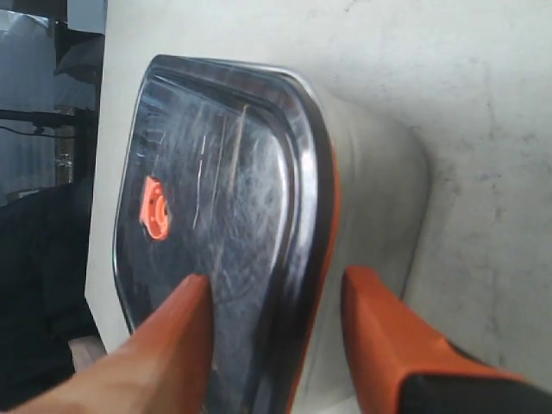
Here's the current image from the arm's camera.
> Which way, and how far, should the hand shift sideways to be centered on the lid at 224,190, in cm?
For the lid at 224,190: 1.9 cm left.
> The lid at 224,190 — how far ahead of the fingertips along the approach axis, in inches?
About 1.7 in, forward only.
